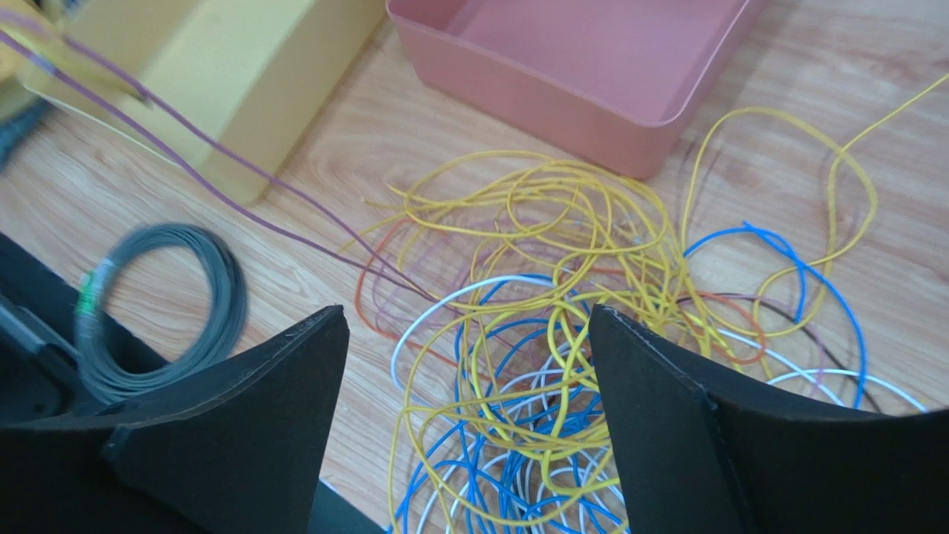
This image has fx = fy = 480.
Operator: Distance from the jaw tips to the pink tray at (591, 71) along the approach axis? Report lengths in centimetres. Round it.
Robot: about 21 centimetres
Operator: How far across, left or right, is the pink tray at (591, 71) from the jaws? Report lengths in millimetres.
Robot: right: 80 millimetres
